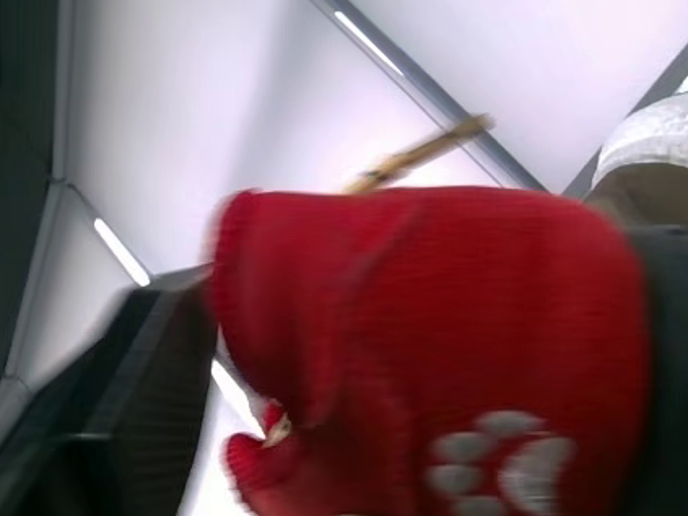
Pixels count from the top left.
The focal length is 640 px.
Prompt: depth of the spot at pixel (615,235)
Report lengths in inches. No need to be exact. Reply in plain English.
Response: Estimated at 3in.

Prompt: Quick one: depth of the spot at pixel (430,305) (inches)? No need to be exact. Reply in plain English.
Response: Around 3in.

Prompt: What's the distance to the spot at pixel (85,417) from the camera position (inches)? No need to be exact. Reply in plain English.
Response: I'd estimate 3in.

